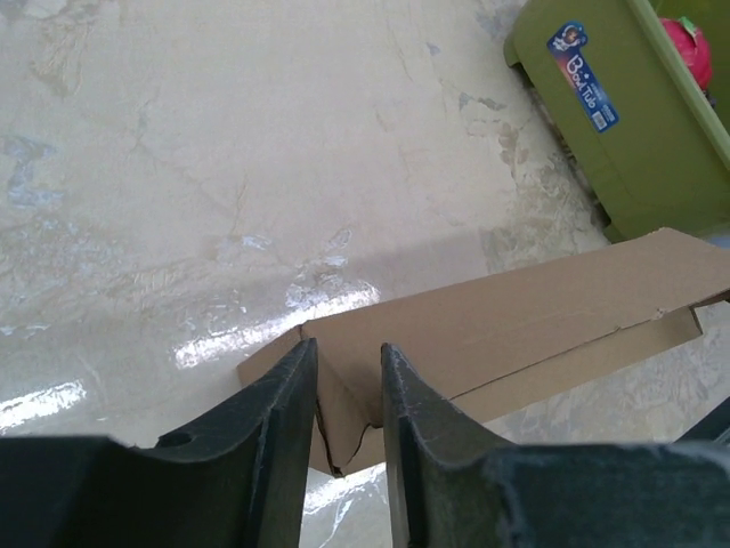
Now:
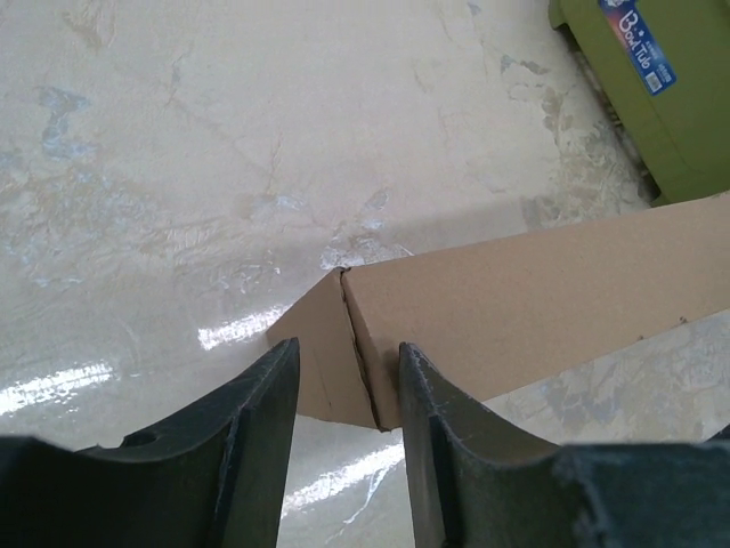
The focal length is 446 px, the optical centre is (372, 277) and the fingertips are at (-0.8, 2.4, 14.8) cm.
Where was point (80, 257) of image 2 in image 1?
[46, 304]
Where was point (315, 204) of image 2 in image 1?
[280, 244]
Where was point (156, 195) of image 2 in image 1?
[123, 240]
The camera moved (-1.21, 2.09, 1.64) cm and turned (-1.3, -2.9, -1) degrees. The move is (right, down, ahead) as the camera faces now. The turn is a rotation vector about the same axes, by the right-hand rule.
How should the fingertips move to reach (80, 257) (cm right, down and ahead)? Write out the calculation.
Same point in image 1: (46, 304)
Lens distortion: small
Without the rotation = (46, 304) rotated by (1.3, 2.9, 1) degrees = (79, 288)
Shift in y = 288 - 257 = 31 px
Pixels from centre = 288 - 277 = 11 px
Depth = (focal length * move down - pixels from centre * move ahead) / shift = (446 * 2.09 - 11 * 1.64) / 31 = (932.14 - 18.04) / 31 = 914.1 / 31 = 29.5 cm
Right of the camera: about -19.6 cm
Down from the camera: about -1.4 cm
From the fingertips = (right, down, depth) - fingertips = (-19.6, -1.4, 29.5) - (-0.8, 2.4, 14.8) = (-18.8, -3.8, 14.7) cm
Would the fingertips close on that exact spot? no
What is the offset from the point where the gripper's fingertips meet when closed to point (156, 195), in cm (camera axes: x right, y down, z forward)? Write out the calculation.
Same point in image 1: (123, 240)
Lens distortion: small
Without the rotation = (123, 240) rotated by (1.3, 2.9, 1) degrees = (152, 227)
Shift in y = 227 - 195 = 32 px
Pixels from centre = 227 - 277 = -50 px
Depth = (focal length * move down - pixels from centre * move ahead) / shift = (446 * 2.09 - (-50) * 1.64) / 32 = (932.14 - (-82)) / 32 = 1014.14 / 32 = 31.7 cm
Right of the camera = (x - centre x) * depth / focal length = (156 - 372) * 31.7 / 446 = -15.4 cm
Down from the camera = (y - centre y) * depth / focal length = (195 - 277) * 31.7 / 446 = -5.8 cm
From the fingertips = (right, down, depth) - fingertips = (-15.4, -5.8, 31.7) - (-0.8, 2.4, 14.8) = (-14.6, -8.2, 16.9) cm
Would the fingertips close on that exact spot? no
